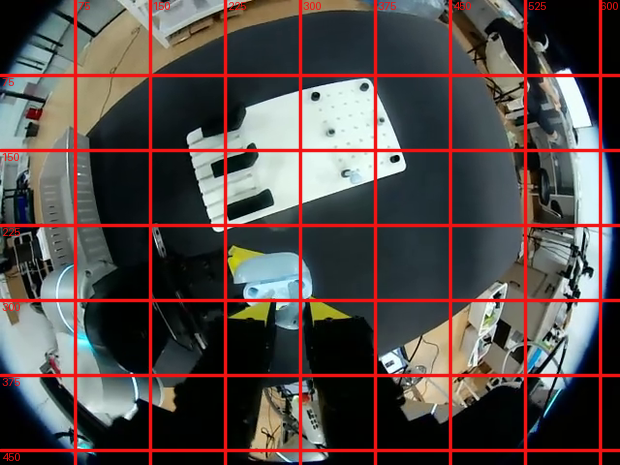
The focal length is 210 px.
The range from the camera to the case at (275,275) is 124 mm.
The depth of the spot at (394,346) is 321 mm.
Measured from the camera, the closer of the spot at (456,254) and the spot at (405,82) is the spot at (405,82).
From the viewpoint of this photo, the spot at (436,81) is 247 mm away.
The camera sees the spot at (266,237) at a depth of 285 mm.
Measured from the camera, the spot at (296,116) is 256 mm away.
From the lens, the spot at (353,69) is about 247 mm away.
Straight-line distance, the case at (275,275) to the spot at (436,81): 430 mm.
